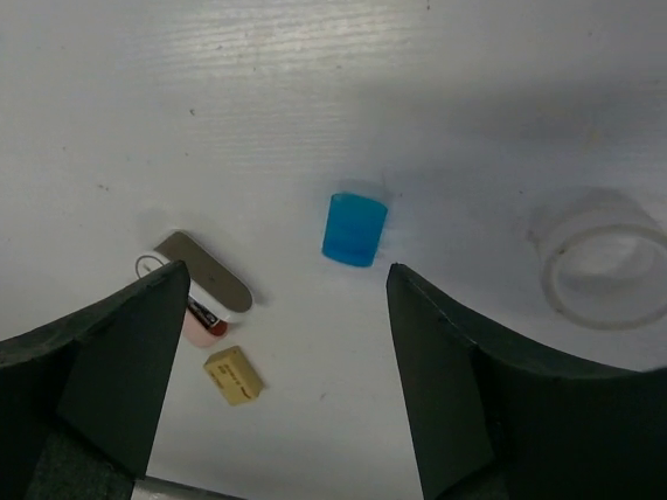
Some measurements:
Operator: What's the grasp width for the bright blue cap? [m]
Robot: 0.026m
